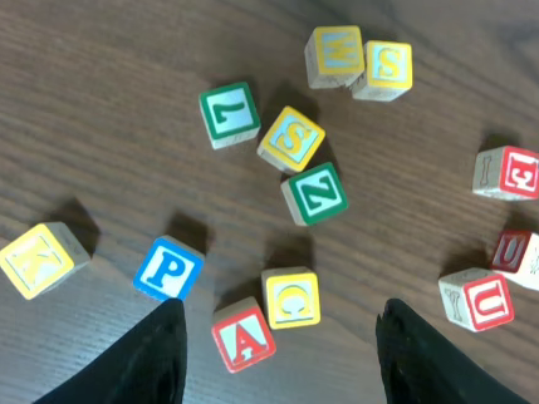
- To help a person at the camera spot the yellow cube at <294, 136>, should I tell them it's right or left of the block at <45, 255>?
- Right
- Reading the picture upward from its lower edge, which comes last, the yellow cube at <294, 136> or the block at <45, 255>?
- The yellow cube
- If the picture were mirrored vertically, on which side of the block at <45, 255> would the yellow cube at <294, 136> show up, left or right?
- Right
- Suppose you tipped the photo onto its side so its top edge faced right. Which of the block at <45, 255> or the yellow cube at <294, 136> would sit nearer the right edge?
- The yellow cube
